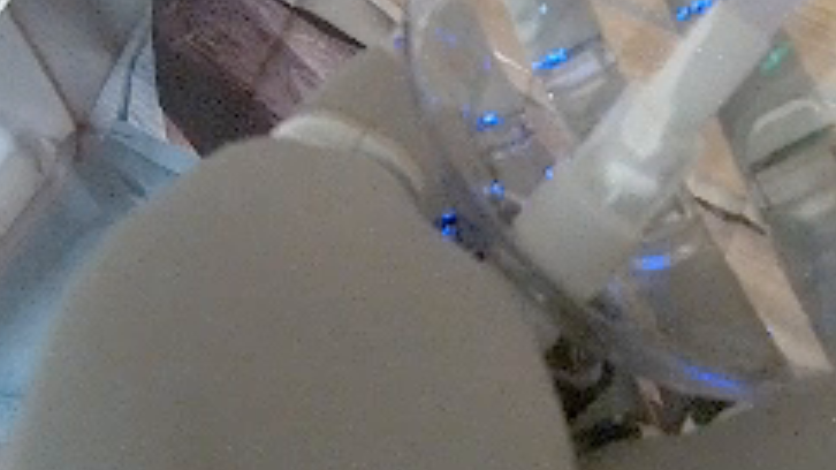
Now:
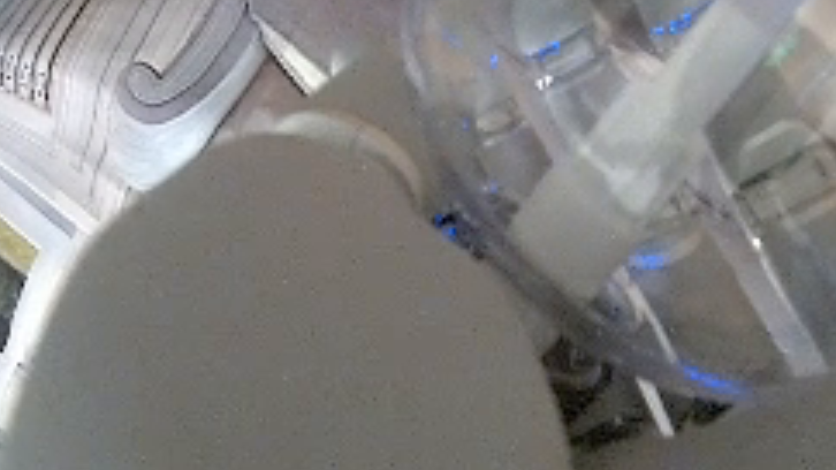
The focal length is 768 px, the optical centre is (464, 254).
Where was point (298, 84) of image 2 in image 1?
out of view
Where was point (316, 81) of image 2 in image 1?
out of view
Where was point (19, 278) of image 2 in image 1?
out of view
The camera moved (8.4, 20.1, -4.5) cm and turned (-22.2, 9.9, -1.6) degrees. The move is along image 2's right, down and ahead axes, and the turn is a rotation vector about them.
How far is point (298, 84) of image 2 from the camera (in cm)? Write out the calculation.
Match in image 1: out of view, so can't triangulate
Depth ≈ 65.3 cm
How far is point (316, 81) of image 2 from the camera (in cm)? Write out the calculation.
Match in image 1: out of view, so can't triangulate
Depth ≈ 65.2 cm
